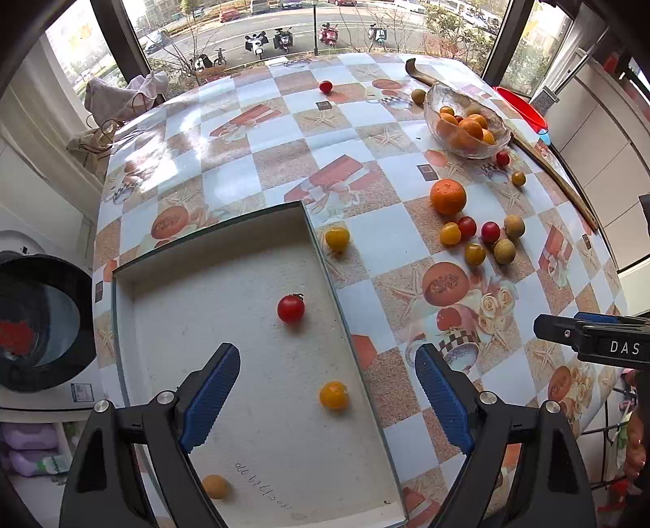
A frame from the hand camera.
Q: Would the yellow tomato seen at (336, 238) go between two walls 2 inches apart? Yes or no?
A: Yes.
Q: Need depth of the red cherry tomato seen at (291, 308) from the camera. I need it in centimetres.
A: 18.9 centimetres.
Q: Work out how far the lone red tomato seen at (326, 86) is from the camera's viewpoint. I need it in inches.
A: 11.7 inches.
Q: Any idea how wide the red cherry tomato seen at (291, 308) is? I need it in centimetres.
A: 2.2 centimetres.
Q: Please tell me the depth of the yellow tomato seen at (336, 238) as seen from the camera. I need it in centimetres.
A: 21.1 centimetres.
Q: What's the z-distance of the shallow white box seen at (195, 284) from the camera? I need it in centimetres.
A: 21.3 centimetres.
